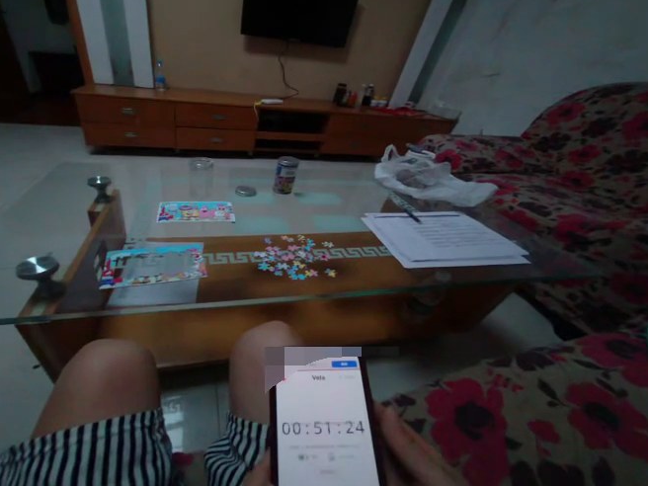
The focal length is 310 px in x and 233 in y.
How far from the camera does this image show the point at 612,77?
5.085ft

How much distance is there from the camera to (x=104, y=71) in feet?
4.65

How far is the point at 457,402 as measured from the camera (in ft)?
1.67

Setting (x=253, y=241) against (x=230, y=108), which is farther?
(x=230, y=108)

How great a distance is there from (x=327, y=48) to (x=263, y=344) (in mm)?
2268

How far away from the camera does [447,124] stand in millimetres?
2194

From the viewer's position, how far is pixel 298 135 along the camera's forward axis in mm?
1873

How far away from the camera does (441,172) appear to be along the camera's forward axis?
87.5 centimetres

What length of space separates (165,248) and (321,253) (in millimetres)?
282

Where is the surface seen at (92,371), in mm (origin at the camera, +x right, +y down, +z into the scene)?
(-240, 174, 318)

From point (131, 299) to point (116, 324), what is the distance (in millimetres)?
100

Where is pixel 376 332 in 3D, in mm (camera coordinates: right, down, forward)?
(133, 310, 921)

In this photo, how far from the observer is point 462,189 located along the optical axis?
0.89m

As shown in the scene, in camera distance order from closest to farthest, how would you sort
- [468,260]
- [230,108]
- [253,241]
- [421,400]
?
[421,400]
[253,241]
[468,260]
[230,108]

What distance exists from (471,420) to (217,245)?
48.6 cm

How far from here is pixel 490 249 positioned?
72.3 centimetres

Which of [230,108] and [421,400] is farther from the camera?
[230,108]

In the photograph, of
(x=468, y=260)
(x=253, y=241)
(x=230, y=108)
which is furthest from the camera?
(x=230, y=108)

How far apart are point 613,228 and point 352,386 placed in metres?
1.02

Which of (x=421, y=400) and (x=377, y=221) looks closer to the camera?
(x=421, y=400)

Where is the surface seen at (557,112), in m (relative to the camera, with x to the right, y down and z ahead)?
(1.039, -0.782, 1.447)

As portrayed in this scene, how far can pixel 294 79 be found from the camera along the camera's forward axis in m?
1.79

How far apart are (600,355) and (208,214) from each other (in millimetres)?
749
